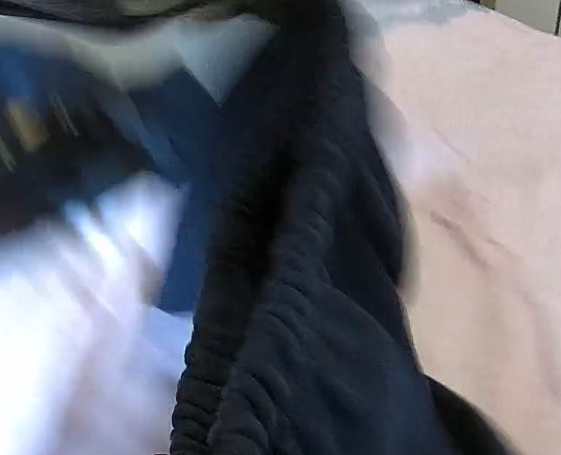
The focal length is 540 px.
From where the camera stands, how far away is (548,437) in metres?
0.348

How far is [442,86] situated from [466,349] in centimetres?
45.3

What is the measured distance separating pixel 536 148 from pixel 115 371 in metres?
0.579

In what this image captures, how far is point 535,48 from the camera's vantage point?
2.810ft

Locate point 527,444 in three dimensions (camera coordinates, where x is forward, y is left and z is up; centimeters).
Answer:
(34.4, -18.8, -14.9)

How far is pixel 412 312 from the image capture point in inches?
17.48

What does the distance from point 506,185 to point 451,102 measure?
0.179 meters

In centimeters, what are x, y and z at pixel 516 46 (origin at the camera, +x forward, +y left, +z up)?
(85.3, -41.9, 33.5)

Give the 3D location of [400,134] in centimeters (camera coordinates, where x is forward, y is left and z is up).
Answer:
(65.7, -15.0, 12.0)

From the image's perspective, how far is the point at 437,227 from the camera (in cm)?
53.1

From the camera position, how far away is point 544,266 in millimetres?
490

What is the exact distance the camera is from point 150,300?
0.452 m

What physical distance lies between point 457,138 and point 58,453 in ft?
1.877

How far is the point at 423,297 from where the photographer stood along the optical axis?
1.501 feet

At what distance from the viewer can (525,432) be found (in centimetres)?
35.2

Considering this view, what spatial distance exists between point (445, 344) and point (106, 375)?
274 millimetres

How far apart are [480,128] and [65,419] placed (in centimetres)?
59.9

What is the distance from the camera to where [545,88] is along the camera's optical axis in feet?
2.525
